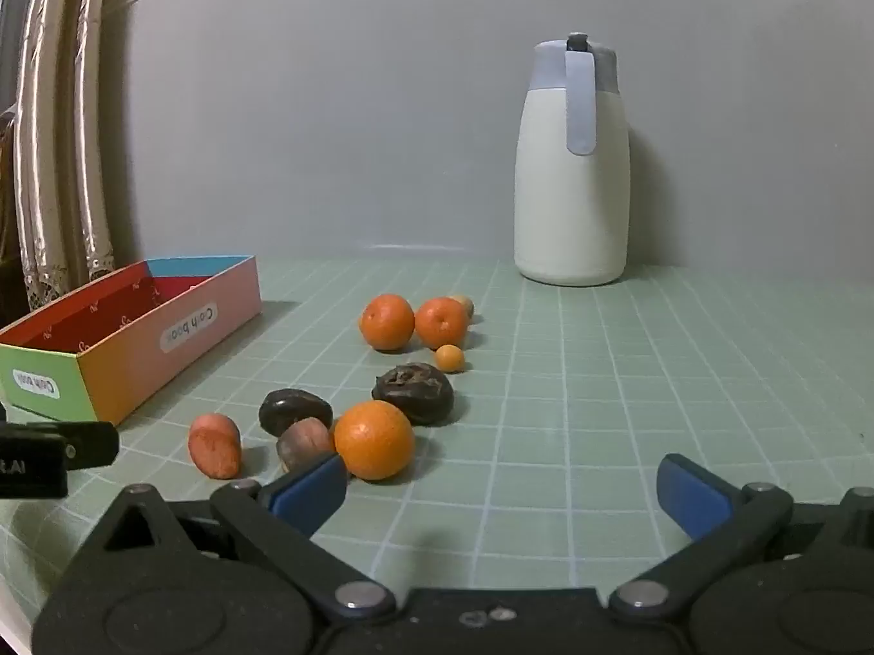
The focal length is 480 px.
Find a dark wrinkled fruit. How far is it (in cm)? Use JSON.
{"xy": [420, 389], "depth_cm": 26.7}
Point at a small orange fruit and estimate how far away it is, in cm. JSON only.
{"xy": [388, 320], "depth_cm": 35.3}
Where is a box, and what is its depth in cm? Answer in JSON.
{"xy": [91, 355], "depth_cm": 22.4}
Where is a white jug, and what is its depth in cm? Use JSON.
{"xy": [574, 136], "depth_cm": 41.4}
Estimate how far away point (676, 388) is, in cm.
31.6
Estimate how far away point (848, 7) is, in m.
0.435
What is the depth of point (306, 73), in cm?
58.2
